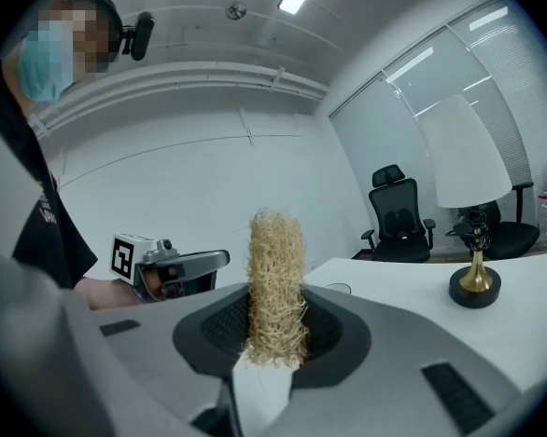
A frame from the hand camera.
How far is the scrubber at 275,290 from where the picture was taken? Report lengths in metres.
0.08 meters or so.
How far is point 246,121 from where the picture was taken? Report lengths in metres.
1.66 meters or so.
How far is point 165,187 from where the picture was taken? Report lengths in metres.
1.21 meters or so.
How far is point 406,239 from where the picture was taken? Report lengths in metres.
1.08 meters or so.
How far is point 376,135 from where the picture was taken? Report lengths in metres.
1.46 meters or so.
